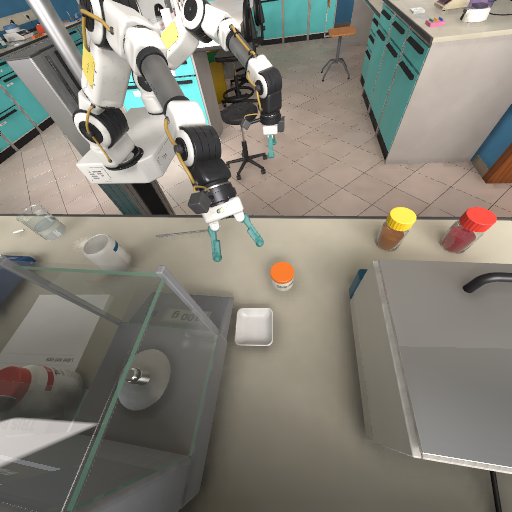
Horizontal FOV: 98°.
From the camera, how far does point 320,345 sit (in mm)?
452

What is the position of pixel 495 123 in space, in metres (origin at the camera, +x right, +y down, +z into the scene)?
(1.912, -1.058, 1.764)

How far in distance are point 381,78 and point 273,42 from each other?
404.1 centimetres

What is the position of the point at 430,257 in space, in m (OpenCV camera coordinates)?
(0.424, 0.004, 0.537)

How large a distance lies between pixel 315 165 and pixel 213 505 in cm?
242.8

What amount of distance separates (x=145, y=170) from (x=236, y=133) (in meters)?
2.485

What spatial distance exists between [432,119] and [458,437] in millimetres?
2379

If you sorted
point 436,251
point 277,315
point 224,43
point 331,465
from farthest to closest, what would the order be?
point 224,43 → point 436,251 → point 277,315 → point 331,465

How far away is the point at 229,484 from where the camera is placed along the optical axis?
35.1cm

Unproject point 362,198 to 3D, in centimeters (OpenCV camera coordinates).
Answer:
(92.7, -50.1, 192.4)

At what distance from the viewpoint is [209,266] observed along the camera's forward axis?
1.958ft

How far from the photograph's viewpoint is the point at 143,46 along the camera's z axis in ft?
1.205

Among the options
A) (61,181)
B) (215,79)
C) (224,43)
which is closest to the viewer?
(224,43)

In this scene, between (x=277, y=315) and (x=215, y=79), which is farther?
(x=215, y=79)

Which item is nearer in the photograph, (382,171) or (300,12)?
(382,171)

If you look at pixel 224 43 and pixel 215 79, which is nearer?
pixel 224 43

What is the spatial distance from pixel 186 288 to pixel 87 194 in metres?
2.633

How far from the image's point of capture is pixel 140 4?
4.741m

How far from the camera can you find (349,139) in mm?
2466

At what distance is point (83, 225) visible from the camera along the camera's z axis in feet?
2.476

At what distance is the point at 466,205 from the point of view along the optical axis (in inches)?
68.86

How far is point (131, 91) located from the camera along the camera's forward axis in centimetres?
233.5

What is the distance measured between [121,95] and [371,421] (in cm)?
84.9
